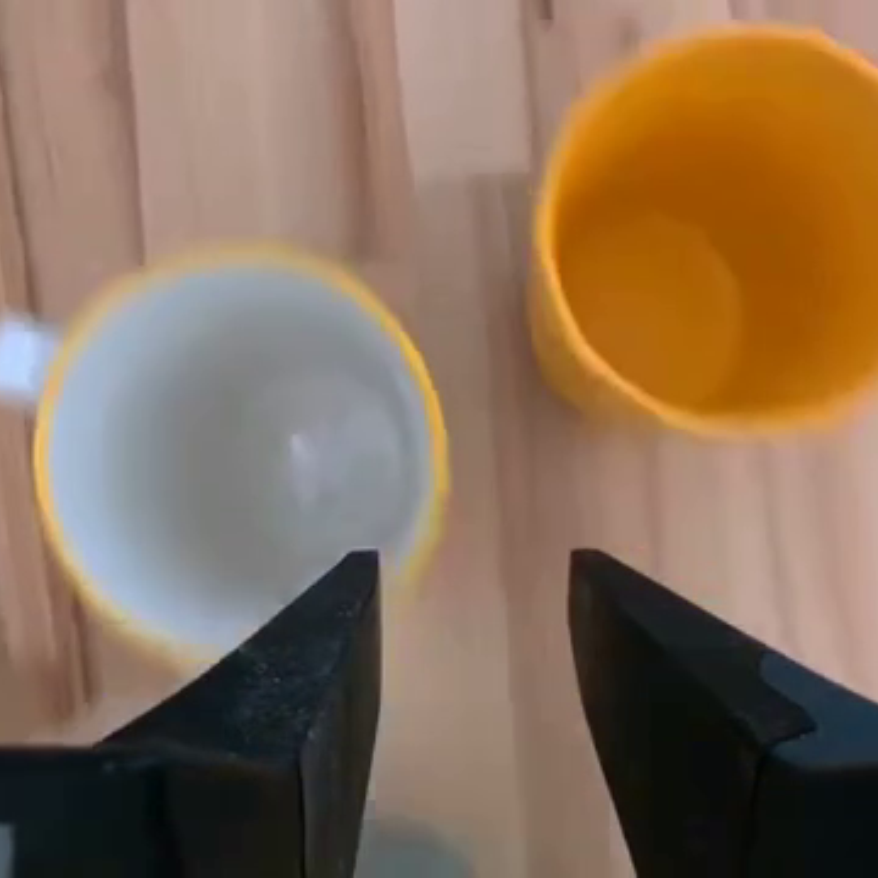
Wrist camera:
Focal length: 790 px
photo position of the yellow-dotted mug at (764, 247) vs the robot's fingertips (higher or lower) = Higher.
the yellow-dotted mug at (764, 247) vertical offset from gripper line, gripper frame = Up by 29 mm.
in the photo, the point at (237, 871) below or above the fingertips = Below.
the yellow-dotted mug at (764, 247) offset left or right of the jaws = Right by 95 mm.
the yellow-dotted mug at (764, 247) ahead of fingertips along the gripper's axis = 142 mm.
